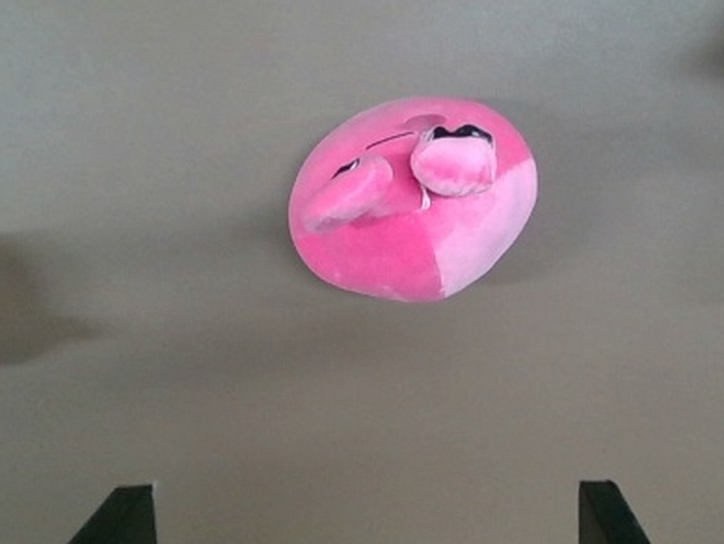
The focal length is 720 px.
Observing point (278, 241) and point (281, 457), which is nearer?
point (278, 241)

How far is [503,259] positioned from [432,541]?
0.912 feet

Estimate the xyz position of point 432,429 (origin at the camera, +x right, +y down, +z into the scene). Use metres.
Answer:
(0.065, 0.142, 0.660)

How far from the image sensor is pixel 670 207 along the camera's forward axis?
0.59 m

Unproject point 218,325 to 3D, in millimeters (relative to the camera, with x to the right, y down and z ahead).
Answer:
(-127, 47, 660)

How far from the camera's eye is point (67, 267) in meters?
0.66

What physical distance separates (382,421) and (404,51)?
1.075 ft

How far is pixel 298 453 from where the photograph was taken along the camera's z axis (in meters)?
0.68

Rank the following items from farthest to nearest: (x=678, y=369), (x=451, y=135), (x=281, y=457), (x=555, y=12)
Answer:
(x=281, y=457) > (x=678, y=369) > (x=555, y=12) > (x=451, y=135)

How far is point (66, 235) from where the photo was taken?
0.66 metres

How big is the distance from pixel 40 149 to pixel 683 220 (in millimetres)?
557

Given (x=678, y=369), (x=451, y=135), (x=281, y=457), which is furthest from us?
(x=281, y=457)

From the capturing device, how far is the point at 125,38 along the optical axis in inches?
23.97

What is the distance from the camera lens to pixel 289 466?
2.246 feet

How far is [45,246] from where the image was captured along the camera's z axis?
0.66 metres

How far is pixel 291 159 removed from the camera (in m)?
0.62

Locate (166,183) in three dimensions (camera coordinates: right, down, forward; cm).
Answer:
(-16.8, -7.7, 63.4)

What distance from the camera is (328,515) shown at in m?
0.69

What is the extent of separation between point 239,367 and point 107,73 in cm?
28.0

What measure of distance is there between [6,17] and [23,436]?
1.251ft

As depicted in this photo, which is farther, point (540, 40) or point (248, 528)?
point (248, 528)

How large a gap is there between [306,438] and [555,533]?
24.8 cm

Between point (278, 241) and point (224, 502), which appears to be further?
point (224, 502)
